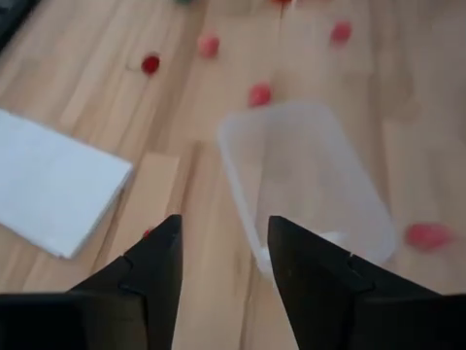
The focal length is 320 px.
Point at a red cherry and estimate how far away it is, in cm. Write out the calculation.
Pixel: (429, 236)
Opposite edges: (429, 223), (429, 251)
Apparent size = 251 − 223 = 28 px
Actual size ≈ 2.8 cm
Depth = focal length × actual size / apparent size = 320 × 2.8 / 28 = 32.0 cm
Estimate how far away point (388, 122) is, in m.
0.384
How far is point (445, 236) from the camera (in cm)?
31.2
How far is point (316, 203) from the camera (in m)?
0.332
